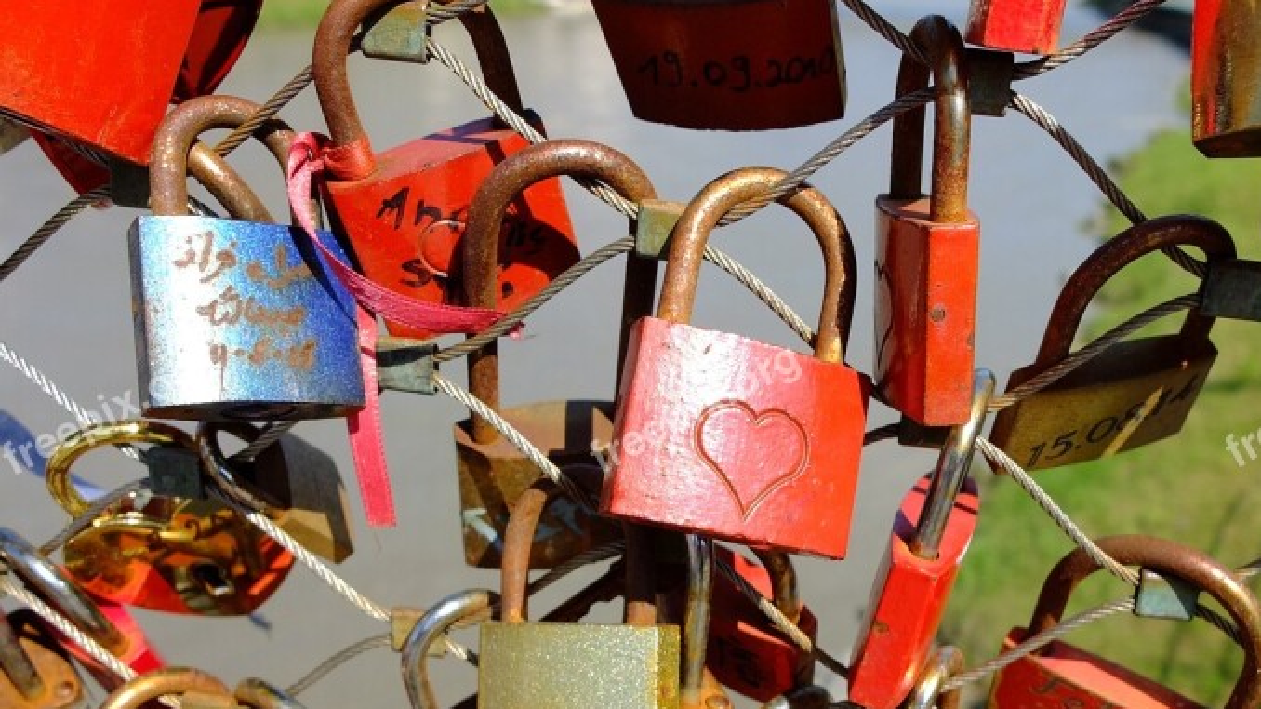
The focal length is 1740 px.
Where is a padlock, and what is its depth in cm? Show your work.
Position in the image: (536, 421)
Edge pixels: (532, 566), (558, 142)
Size in pixels = sqrt((558 - 532)^2 + (566 - 142)^2) = 425 px
True size ≈ 7.8 cm
Distance = focal length * true size / size in pixels = 1740 * 7.8 / 425 = 31.9 cm
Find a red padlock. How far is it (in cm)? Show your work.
Position in the image: (927, 248)
Edge pixels: (923, 423), (934, 17)
Size in pixels = sqrt((934 - 923)^2 + (423 - 17)^2) = 406 px
True size ≈ 6.1 cm
Distance = focal length * true size / size in pixels = 1740 * 6.1 / 406 = 26.1 cm
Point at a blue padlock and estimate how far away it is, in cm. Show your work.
Position in the image: (235, 293)
Edge pixels: (175, 110), (279, 419)
Size in pixels = sqrt((279 - 175)^2 + (419 - 110)^2) = 326 px
True size ≈ 5.2 cm
Distance = focal length * true size / size in pixels = 1740 * 5.2 / 326 = 27.8 cm
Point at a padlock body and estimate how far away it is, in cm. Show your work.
Position in the image: (735, 440)
Edge pixels: (620, 399), (856, 482)
Size in pixels = sqrt((856 - 620)^2 + (482 - 399)^2) = 250 px
True size ≈ 3.8 cm
Distance = focal length * true size / size in pixels = 1740 * 3.8 / 250 = 26.4 cm
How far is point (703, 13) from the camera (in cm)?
27.7
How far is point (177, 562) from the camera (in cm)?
36.4
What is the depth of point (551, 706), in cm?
28.9
